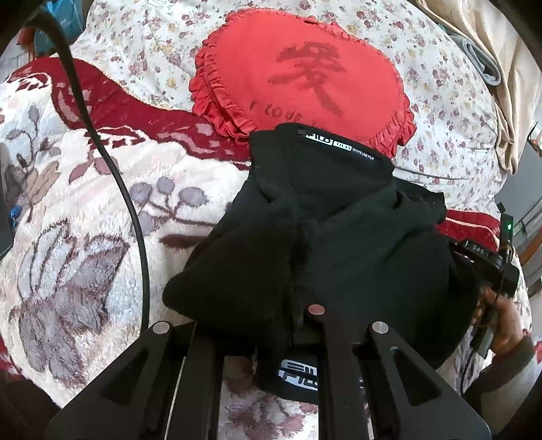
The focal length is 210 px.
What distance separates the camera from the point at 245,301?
75 mm

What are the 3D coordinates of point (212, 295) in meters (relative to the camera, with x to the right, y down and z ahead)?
(-0.022, 0.029, 0.076)

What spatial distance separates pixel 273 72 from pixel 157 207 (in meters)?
0.240

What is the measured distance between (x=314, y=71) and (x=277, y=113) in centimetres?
9.4

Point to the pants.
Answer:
(338, 230)

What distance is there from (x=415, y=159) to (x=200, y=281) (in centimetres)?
55.1

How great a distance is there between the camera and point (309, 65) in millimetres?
243

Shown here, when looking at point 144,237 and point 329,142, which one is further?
point 329,142

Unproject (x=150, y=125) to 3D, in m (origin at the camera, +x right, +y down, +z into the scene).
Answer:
(-0.179, -0.146, 0.257)

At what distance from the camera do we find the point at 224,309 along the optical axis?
0.073 m

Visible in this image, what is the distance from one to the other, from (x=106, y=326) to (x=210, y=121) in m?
0.289

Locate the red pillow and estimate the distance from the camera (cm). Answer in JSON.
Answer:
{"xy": [305, 74], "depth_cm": 24.7}

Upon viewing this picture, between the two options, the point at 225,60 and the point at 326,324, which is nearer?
the point at 326,324

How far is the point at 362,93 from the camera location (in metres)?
0.267

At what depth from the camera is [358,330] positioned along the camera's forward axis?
0.071 meters

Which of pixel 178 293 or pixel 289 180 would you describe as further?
pixel 289 180

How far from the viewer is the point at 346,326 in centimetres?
7.1

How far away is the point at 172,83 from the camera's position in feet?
1.060

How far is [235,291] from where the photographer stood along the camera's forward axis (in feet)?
0.256
